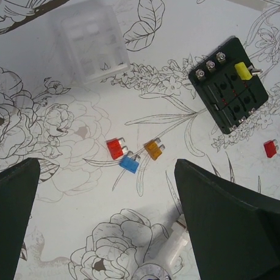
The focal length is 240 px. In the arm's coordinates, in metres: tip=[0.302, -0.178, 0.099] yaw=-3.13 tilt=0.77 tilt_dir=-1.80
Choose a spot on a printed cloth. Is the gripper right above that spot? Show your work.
Printed cloth: pixel (5, 66)
Spot straight below the gripper: (81, 139)
Offset right in the picture ≈ -0.068 m
Offset up in the picture ≈ 0.069 m
Picture right, in the arm's axes = (cos(yaw), sin(yaw)) = (cos(-3.13), sin(-3.13)) = (-1.000, -0.012)
Picture up, in the arm's axes = (-sin(yaw), cos(yaw)) = (0.012, -1.000)
Move = offset right × picture right + offset up × picture up = -0.068 × (-1.000, -0.012) + 0.069 × (0.012, -1.000) = (0.069, -0.068) m
New position = tip + move = (0.302, -0.178) + (0.069, -0.068) = (0.371, -0.246) m
Length of the move = √(0.069² + (-0.068)²) = 0.097 m
Lined up (within 0.02 m)? 0.097 ≥ 0.02, so no
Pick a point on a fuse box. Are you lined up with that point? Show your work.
Fuse box: pixel (227, 85)
Spot straight below the gripper: (81, 139)
Offset right in the picture ≈ 0.150 m
Offset up in the picture ≈ 0.055 m
Picture right, in the arm's axes = (cos(yaw), sin(yaw)) = (cos(-3.13), sin(-3.13)) = (-1.000, -0.012)
Picture up, in the arm's axes = (-sin(yaw), cos(yaw)) = (0.012, -1.000)
Move = offset right × picture right + offset up × picture up = 0.150 × (-1.000, -0.012) + 0.055 × (0.012, -1.000) = (-0.149, -0.057) m
New position = tip + move = (0.302, -0.178) + (-0.149, -0.057) = (0.153, -0.235) m
Length of the move = √((-0.149)² + (-0.057)²) = 0.160 m
Lined up (within 0.02 m)? 0.160 ≥ 0.02, so no
